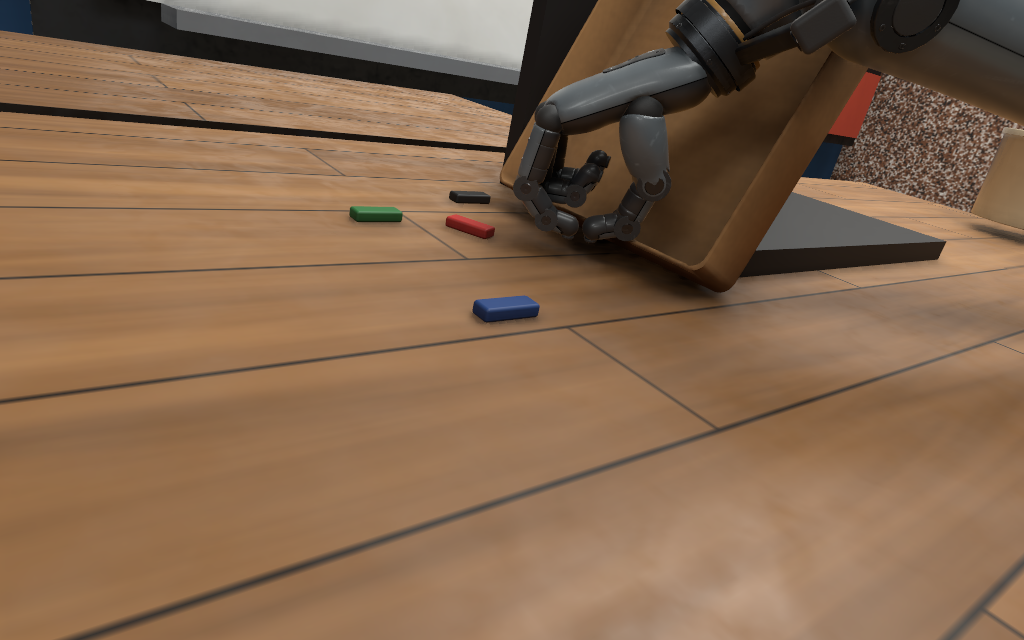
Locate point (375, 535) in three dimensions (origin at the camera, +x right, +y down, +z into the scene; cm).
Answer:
(-3.8, 5.9, 17.5)

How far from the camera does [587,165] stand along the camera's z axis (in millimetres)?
434

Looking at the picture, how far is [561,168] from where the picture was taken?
1.501 ft

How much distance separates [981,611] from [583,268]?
287mm

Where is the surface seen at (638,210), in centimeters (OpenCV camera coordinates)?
(8.4, -7.3, 42.4)

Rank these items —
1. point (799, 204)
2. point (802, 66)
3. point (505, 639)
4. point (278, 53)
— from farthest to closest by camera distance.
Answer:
point (278, 53), point (799, 204), point (802, 66), point (505, 639)

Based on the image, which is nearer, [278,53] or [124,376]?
[124,376]

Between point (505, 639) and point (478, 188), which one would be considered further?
point (478, 188)

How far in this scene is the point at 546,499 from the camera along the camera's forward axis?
0.203m

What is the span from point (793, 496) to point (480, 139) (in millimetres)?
751

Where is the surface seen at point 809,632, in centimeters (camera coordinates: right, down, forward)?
(8.1, 8.5, 17.3)

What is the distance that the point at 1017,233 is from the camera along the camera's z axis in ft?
3.622

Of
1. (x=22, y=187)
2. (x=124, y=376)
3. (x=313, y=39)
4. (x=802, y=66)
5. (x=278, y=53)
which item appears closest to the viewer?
(x=124, y=376)

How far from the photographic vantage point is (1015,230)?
1.140m

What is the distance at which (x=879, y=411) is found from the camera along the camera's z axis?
314 millimetres

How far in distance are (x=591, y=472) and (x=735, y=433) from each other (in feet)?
0.262

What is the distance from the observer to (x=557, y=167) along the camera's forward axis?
455 mm

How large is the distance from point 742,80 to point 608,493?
292 millimetres

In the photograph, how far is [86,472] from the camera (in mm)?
175

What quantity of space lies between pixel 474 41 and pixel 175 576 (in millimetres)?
2082

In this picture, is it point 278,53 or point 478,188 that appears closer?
point 478,188

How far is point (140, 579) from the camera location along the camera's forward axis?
0.486 feet

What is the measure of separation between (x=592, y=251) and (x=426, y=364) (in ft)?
0.792
